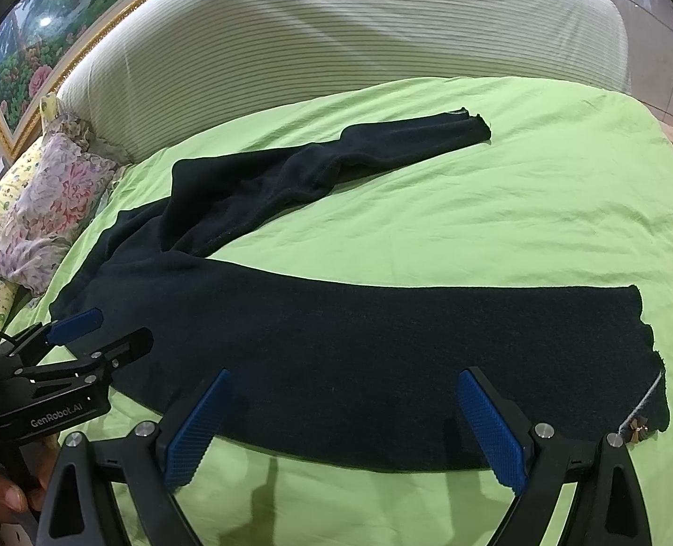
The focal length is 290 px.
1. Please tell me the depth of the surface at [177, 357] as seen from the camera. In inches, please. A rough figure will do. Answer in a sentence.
Relative to the camera, the surface at [177, 357] sits at a depth of 8 in.
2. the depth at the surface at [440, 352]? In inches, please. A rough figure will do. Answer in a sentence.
The surface at [440, 352] has a depth from the camera of 6 in.
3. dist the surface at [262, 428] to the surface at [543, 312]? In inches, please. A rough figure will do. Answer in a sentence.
The estimated distance from the surface at [543, 312] to the surface at [262, 428] is 8 in.
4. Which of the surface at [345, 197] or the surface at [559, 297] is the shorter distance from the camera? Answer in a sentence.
Between the surface at [559, 297] and the surface at [345, 197], the nearer to the camera turns out to be the surface at [559, 297].
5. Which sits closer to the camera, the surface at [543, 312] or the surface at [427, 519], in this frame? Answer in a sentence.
Checking the surface at [543, 312] against the surface at [427, 519], the one with less depth is the surface at [427, 519].
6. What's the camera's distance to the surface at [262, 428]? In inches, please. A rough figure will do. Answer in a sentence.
Looking through the camera, the surface at [262, 428] is about 6 in away.
